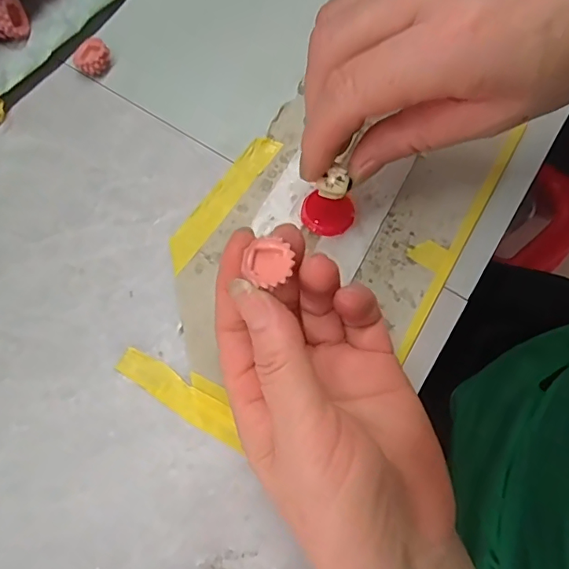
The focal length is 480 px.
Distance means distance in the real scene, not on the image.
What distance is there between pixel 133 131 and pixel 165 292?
0.096m

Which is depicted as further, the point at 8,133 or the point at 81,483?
the point at 8,133

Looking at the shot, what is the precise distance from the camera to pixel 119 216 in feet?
0.833

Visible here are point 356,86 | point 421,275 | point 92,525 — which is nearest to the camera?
point 356,86

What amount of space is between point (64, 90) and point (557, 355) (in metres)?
0.363

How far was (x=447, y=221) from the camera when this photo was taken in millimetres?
259

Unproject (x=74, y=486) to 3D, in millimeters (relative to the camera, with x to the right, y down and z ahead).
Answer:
(-94, 90, 216)

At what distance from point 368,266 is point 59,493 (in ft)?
0.590

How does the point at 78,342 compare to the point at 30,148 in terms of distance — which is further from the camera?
the point at 30,148

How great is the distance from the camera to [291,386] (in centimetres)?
16.7

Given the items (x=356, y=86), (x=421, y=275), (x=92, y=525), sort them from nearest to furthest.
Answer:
(x=356, y=86) < (x=92, y=525) < (x=421, y=275)

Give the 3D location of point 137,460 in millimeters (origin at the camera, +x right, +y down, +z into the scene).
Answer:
(-67, 80, 220)

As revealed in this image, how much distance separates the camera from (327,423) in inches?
6.49

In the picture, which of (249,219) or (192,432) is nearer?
(192,432)

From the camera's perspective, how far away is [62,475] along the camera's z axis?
21.7 cm

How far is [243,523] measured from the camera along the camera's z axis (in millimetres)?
214

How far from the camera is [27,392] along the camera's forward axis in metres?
0.226

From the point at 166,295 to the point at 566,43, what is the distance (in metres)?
0.193

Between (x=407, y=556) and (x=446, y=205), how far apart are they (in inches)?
6.75

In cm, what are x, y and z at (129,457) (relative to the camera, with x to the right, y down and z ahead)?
(-7.0, 7.8, 22.0)

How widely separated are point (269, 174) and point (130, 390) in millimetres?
132

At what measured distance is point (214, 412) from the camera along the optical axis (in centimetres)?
22.4

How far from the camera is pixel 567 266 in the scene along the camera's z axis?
3.855 ft
